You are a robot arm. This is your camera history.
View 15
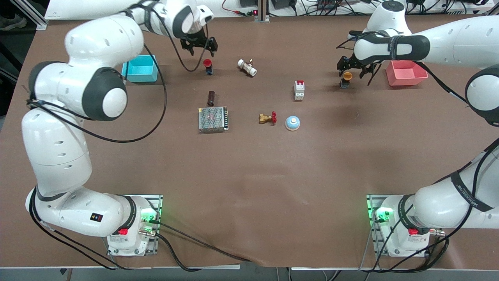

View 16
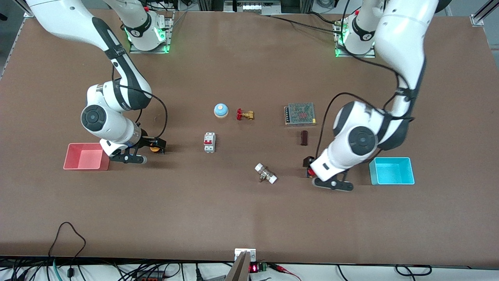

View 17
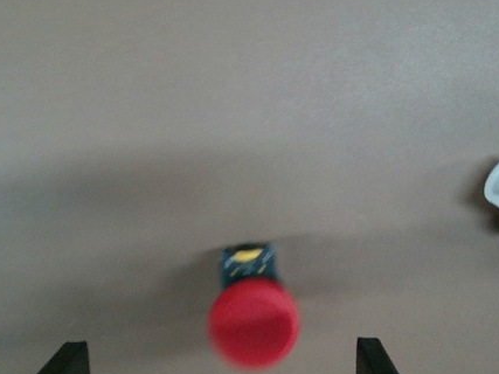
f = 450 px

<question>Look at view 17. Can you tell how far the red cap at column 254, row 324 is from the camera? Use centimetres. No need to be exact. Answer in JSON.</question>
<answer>{"result_cm": 20}</answer>
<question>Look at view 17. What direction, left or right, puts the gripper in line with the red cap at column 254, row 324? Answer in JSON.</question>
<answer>{"result": "right"}</answer>
